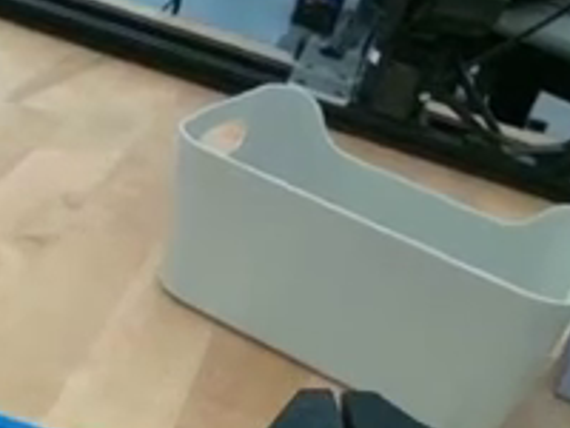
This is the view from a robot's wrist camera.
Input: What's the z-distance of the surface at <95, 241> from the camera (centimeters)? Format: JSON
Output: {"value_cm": 48.6}
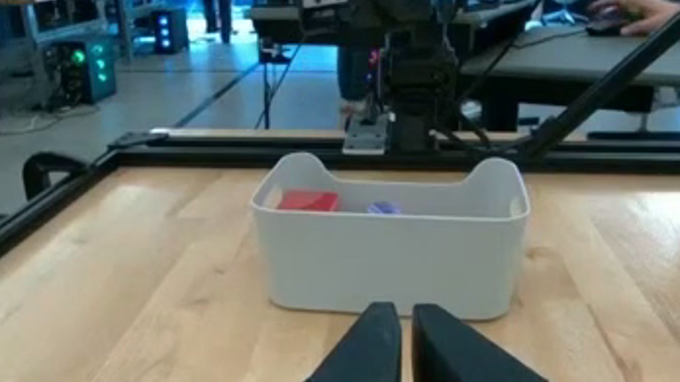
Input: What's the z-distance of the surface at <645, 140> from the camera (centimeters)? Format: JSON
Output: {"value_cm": 82.7}
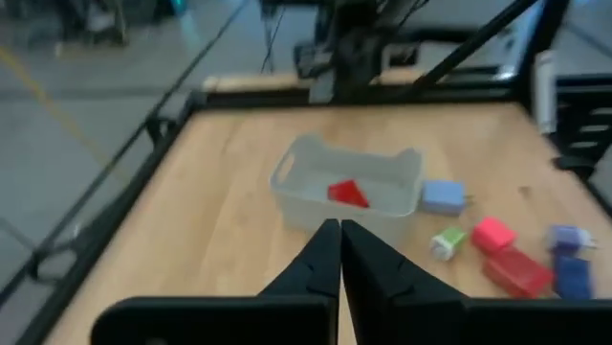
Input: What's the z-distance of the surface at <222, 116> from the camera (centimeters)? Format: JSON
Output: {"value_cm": 70.1}
